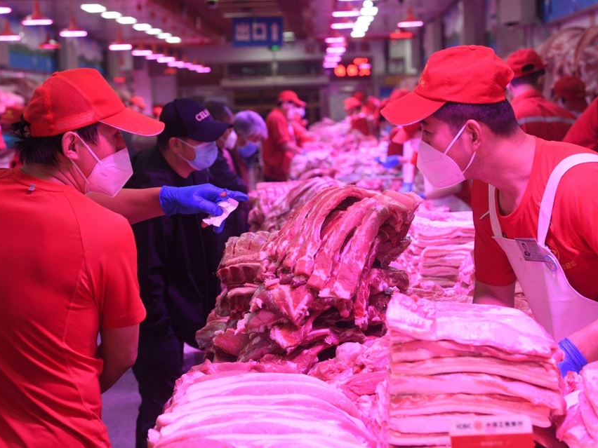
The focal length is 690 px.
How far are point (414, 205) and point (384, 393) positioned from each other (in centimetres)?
96

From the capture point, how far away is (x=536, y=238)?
2.14 meters

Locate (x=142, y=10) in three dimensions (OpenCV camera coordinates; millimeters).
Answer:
(-4009, -5496, 17819)

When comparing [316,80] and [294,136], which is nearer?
[294,136]

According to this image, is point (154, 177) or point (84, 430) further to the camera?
point (154, 177)

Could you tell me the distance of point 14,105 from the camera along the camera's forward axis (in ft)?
40.2

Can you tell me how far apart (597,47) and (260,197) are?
15.3 ft

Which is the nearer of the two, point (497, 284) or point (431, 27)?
point (497, 284)

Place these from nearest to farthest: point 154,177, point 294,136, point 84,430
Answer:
1. point 84,430
2. point 154,177
3. point 294,136

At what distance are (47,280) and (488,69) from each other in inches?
56.6

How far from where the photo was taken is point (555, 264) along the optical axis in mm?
2106

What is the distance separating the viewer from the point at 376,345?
2.26m

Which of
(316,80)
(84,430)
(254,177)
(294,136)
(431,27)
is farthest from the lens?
(316,80)

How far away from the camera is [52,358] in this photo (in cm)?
204

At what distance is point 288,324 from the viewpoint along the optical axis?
2295 mm

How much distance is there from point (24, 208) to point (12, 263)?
0.53 ft

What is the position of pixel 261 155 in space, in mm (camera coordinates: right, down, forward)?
(-566, -1036, 10443)

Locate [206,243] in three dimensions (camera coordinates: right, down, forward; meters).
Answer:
(-0.52, 0.11, 3.93)

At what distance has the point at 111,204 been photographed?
2.96m

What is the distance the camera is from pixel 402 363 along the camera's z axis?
1.57m

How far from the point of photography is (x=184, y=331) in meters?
3.80

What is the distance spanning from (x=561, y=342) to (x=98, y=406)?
1.38 m

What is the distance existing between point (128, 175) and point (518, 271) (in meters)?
1.38
